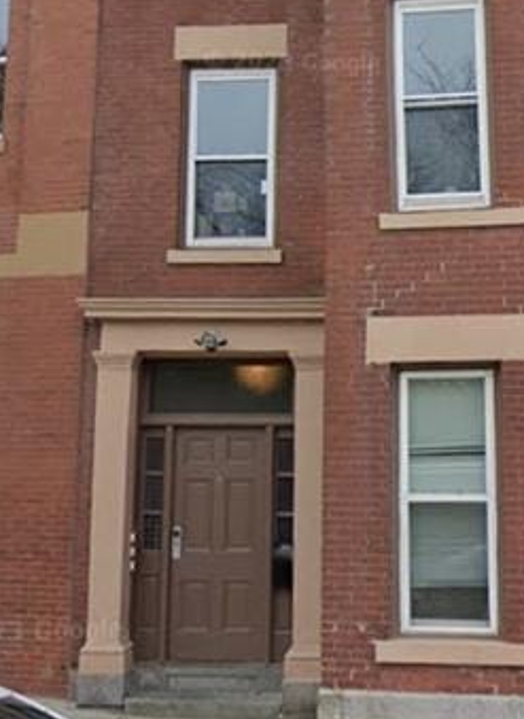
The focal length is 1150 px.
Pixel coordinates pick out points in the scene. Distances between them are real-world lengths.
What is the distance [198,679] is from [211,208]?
4.25 metres

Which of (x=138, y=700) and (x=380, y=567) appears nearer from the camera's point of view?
(x=380, y=567)

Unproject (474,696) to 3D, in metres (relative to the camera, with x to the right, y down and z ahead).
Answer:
(1.56, 2.43, 8.71)

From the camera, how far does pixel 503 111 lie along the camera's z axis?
9.00m

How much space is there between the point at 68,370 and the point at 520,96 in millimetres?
4974

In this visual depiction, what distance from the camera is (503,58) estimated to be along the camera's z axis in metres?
9.02

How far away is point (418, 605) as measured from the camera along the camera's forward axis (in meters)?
9.07

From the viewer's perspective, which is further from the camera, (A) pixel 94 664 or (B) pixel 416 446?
(A) pixel 94 664

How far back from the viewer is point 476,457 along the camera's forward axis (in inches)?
356

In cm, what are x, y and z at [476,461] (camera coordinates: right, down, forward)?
(167, 79, 904)

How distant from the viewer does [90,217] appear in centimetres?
1122

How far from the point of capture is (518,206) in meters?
8.87

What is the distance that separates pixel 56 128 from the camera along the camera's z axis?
37.3 feet

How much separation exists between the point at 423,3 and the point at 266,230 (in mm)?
2770

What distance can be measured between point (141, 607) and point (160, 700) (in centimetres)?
88

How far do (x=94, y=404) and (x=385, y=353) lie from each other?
10.8ft

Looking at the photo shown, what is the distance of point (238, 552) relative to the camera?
36.4ft

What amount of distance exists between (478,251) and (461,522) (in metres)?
2.09

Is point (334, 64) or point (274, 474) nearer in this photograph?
point (334, 64)

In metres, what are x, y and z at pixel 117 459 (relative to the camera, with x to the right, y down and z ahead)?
(-1.30, 0.88, 11.00)

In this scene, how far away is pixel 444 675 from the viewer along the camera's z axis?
882cm
